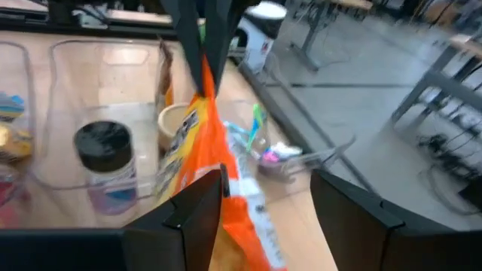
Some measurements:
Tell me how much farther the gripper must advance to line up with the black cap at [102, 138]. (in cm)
About 9.6 centimetres.

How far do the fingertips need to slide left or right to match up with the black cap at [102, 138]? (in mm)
Just about 129 millimetres to the left.

